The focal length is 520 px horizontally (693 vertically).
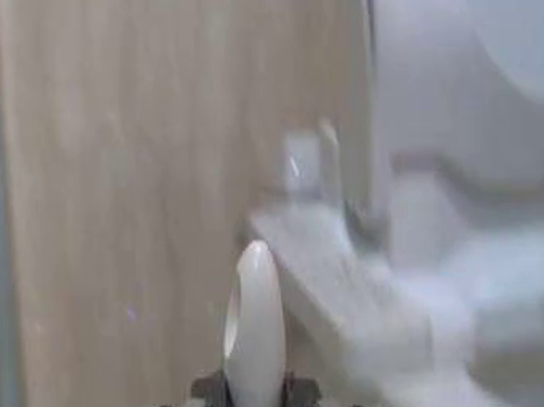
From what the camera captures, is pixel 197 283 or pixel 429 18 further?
pixel 197 283

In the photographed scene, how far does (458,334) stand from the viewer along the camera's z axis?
47.5 centimetres

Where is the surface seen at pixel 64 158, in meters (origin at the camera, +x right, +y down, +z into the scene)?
(-0.306, -0.049, 0.747)

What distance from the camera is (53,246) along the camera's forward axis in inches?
28.92

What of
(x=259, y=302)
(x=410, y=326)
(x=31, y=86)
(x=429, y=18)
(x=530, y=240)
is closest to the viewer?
(x=259, y=302)

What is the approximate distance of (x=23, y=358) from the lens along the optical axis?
0.709 metres

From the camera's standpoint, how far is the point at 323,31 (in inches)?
34.09

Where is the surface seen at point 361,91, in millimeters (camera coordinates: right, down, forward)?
(83, -78, 501)

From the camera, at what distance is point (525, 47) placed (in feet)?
2.020

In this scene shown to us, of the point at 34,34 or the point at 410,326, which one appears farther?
the point at 34,34

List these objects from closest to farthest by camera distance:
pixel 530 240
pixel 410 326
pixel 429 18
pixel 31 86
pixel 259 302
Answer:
1. pixel 259 302
2. pixel 410 326
3. pixel 429 18
4. pixel 530 240
5. pixel 31 86

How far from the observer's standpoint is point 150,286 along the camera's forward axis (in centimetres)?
77.6

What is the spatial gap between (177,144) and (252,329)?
0.618 metres

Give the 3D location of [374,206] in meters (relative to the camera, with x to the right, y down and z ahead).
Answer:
(0.097, 0.003, 0.512)

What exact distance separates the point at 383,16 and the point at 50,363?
0.562 m

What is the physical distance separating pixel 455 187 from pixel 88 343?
519mm

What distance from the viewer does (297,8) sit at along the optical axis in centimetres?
85.2

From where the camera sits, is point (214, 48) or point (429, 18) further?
point (214, 48)

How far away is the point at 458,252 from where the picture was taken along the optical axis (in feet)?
1.822

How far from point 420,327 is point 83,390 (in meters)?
0.558

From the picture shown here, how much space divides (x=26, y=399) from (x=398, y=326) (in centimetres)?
58.6

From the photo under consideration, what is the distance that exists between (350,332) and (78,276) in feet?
1.724

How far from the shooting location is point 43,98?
73.9cm
